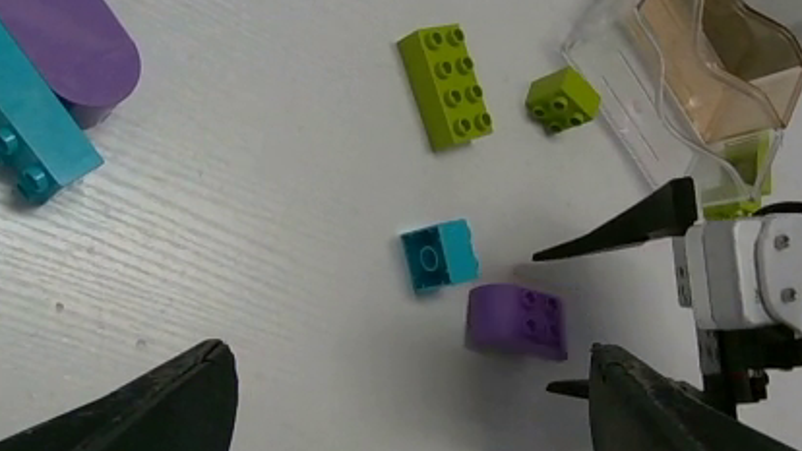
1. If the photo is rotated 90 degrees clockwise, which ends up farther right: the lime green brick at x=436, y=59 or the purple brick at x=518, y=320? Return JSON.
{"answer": "the lime green brick"}
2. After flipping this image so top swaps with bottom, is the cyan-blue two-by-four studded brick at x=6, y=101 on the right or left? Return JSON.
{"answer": "left"}
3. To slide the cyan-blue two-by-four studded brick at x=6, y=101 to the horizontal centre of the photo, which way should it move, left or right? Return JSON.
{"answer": "right"}
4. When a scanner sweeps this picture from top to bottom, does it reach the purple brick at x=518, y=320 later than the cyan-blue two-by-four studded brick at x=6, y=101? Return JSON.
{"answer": "yes"}
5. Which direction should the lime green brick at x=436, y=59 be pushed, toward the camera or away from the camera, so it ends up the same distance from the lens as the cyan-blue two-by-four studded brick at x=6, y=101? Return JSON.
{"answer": "toward the camera"}
